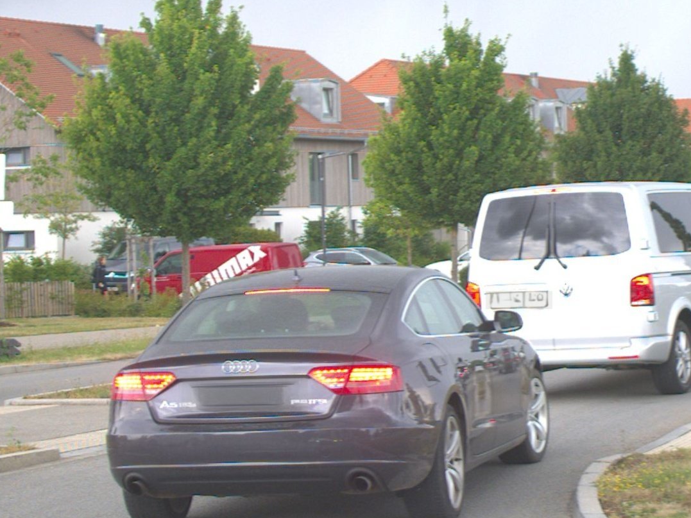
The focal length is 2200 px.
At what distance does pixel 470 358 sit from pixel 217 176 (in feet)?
93.0

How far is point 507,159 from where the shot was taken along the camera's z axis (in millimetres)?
51410

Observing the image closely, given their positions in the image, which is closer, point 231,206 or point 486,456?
point 486,456

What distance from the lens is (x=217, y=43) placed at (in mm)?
40909

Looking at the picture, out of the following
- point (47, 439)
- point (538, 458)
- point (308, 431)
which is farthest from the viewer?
point (47, 439)

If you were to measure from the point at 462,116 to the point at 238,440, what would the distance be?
4146 centimetres

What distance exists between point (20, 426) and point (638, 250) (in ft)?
18.3

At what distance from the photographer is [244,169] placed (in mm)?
40641

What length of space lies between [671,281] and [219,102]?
22.0 m

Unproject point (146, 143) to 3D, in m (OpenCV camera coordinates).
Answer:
(-3.66, -2.12, 40.70)

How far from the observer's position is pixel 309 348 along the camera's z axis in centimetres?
1115

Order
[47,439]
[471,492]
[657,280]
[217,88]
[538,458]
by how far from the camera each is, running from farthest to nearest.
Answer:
[217,88]
[657,280]
[47,439]
[538,458]
[471,492]

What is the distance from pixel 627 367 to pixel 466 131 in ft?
106

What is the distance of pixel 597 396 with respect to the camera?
66.5 ft

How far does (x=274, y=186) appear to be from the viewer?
1632 inches

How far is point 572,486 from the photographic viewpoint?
44.4ft

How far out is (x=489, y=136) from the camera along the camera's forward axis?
51.5 metres

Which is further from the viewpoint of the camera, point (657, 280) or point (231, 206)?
point (231, 206)

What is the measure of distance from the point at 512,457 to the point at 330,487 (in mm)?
2518

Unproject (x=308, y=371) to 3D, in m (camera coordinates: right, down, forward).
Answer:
(-0.19, 0.56, 11.04)

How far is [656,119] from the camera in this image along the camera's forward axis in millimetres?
62225

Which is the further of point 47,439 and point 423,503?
point 47,439

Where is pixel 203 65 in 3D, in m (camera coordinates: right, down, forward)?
(-2.64, -3.59, 41.11)
